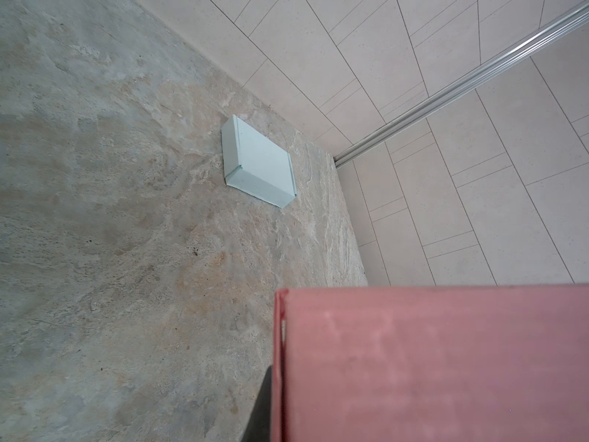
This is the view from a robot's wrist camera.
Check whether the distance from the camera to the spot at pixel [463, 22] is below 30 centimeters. no
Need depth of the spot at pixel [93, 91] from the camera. 0.295 meters
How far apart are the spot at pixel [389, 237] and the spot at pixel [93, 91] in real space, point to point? 0.791 meters
